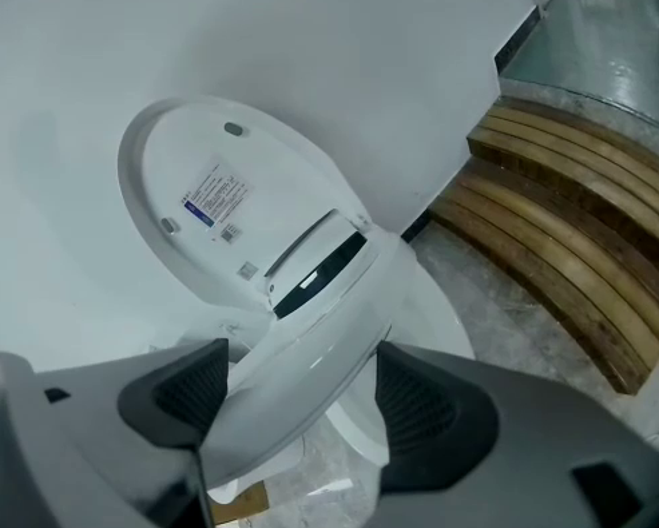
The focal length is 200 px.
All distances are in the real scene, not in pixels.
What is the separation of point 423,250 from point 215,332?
973mm

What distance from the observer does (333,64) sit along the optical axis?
36.2 cm

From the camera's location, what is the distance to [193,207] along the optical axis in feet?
1.228

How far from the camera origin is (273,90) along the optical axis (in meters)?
0.350

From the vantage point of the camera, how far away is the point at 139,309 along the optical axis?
54.6 cm

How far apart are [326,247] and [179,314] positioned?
0.627 meters

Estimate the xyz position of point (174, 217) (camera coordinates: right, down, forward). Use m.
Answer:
(-0.351, -0.101, 0.369)

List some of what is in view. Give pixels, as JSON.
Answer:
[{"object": "seat", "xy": [309, 364]}]

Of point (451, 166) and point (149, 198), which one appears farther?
point (451, 166)

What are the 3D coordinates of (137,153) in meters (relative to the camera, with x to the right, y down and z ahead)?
(-0.398, -0.227, 0.268)

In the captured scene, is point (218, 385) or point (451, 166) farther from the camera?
point (451, 166)

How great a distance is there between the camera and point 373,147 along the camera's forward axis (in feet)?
1.832

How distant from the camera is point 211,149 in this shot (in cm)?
32.1

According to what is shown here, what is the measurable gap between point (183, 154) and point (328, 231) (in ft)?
1.238

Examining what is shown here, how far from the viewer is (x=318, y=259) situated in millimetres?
481

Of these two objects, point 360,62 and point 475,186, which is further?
point 475,186

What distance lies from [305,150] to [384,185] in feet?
1.342

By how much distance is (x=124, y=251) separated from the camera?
41.1 centimetres
